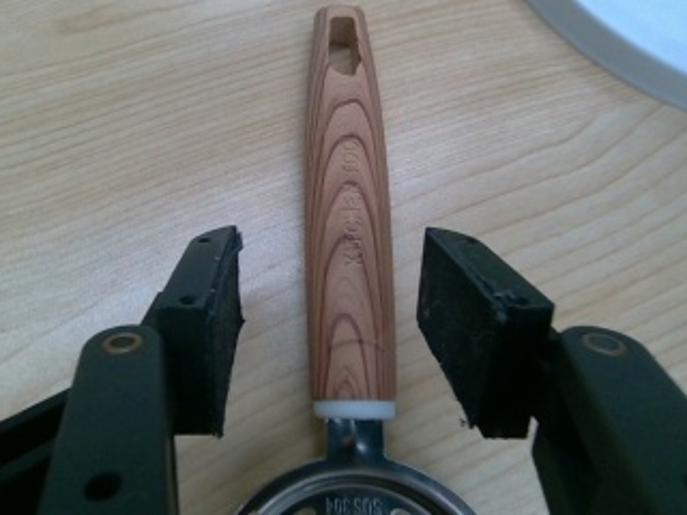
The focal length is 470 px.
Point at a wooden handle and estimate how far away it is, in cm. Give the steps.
Pixel: (346, 209)
Opposite edges: (308, 205), (387, 202)
Span in pixels = sqrt((387 - 308)^2 + (205 - 202)^2) = 79 px
Real span ≈ 2.1 cm
Depth = focal length * real span / span in pixels = 470 * 2.1 / 79 = 12.5 cm
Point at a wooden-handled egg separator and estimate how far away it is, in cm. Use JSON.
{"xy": [351, 483], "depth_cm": 7.9}
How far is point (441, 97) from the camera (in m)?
0.151
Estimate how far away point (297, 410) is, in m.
0.127
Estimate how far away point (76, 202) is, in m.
0.140
